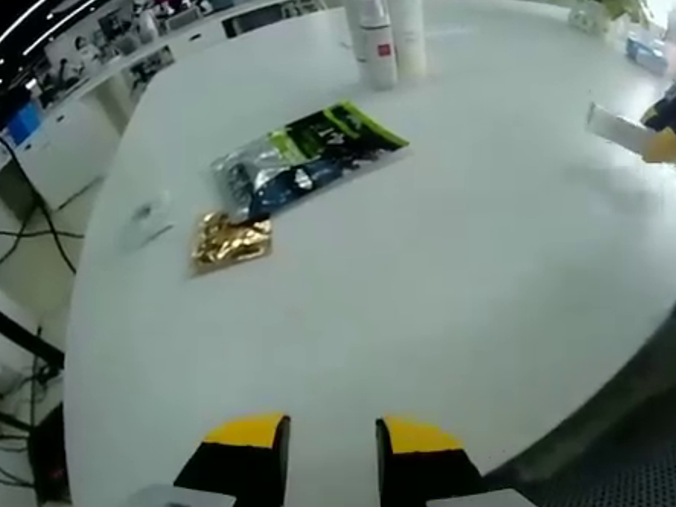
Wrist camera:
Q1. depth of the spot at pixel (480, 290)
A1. Estimated at 170mm.

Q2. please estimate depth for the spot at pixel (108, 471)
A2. About 132mm.

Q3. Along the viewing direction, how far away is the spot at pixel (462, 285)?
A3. Somewhere near 175mm.

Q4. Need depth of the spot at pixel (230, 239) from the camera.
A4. 228mm, roughly.

